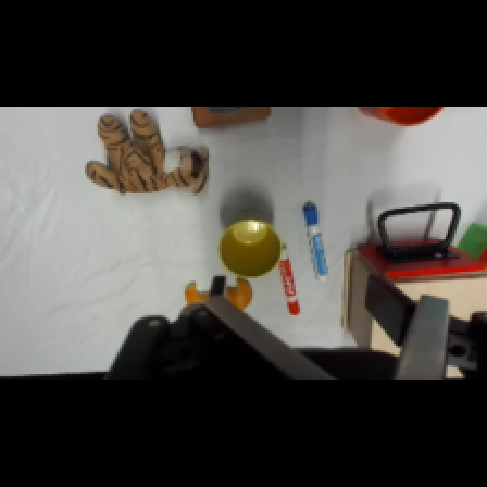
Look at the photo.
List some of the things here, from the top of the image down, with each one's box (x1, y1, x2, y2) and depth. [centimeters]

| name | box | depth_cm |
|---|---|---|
| tiger plush toy | [87, 111, 209, 193] | 28.7 |
| blue marker | [304, 202, 328, 283] | 39.2 |
| yellow cup | [220, 220, 283, 278] | 37.6 |
| red marker | [280, 244, 300, 315] | 39.3 |
| light wooden box | [344, 250, 487, 376] | 30.3 |

